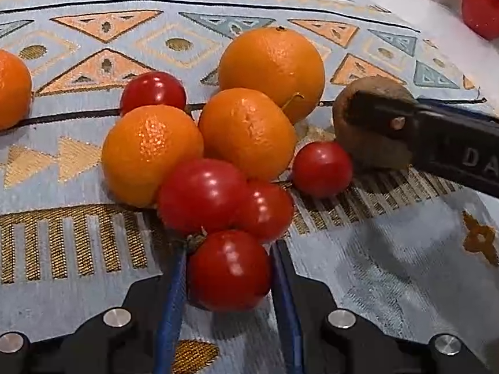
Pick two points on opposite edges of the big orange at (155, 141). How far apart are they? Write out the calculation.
True span ≈ 4.1 cm
Edges: (108, 187), (186, 113)
Span in pixels = √((186 - 108)² + (187 - 113)²) = 108 px
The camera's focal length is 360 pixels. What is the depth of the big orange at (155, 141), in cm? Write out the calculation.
Depth = focal length · true span / span in pixels = 360 · 4.1 / 108 = 13.7 cm
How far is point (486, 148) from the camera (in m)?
0.088
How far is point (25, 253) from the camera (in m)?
0.120
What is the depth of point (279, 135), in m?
0.148
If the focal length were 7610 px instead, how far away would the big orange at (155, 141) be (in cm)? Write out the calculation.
Depth = focal length · true span / span in pixels = 7610 · 4.1 / 108 = 288.9 cm
